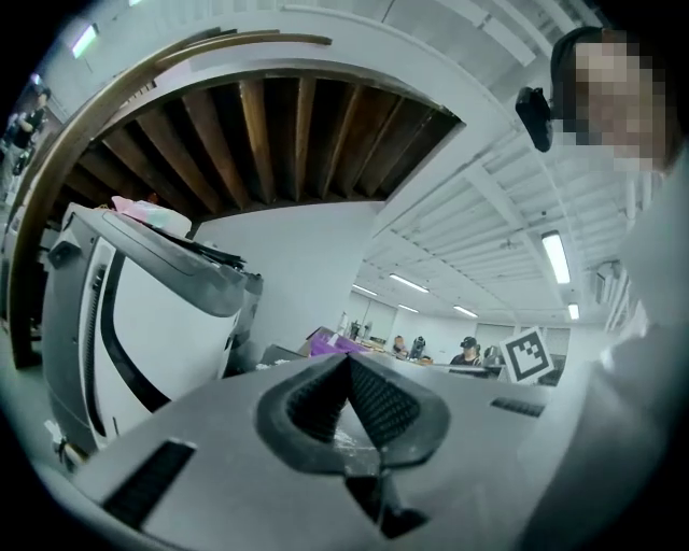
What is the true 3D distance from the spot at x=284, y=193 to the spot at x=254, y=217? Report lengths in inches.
15.2 in
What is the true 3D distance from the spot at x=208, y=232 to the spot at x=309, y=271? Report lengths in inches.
43.6 in
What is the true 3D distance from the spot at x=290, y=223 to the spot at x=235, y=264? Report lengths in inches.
45.1 in
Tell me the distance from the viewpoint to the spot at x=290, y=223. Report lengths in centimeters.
154.1 cm
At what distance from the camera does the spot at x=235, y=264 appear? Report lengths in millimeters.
510 mm
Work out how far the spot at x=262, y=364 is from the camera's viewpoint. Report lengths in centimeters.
41.6 cm
